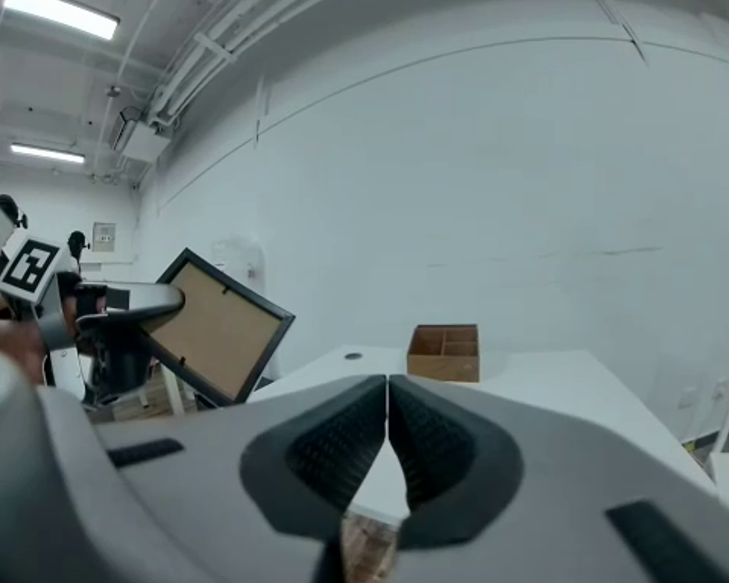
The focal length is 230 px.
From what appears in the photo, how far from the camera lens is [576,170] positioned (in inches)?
24.85

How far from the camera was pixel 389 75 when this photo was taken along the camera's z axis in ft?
3.15

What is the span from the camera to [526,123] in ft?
2.28

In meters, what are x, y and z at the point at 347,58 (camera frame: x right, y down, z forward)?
(-0.148, -1.541, 1.079)

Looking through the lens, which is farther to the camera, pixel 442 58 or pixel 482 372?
pixel 442 58

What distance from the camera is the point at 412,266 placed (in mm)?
1017

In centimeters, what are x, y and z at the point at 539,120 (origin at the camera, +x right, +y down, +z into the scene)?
(75.7, -72.1, 66.3)

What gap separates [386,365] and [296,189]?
1.16 m

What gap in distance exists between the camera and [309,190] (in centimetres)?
127.3

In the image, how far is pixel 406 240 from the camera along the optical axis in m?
1.02

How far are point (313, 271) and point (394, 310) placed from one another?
1.712 ft

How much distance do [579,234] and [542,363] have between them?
54.6cm

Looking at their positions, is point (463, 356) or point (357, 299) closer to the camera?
point (463, 356)

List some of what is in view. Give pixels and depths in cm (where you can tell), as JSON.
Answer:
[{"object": "white table", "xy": [561, 384], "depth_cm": 43.5}, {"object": "small wooden box", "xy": [442, 351]}]

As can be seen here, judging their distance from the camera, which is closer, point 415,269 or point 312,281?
point 415,269

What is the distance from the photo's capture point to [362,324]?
1170 mm

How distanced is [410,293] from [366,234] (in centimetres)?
36.5

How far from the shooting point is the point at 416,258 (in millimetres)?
1003
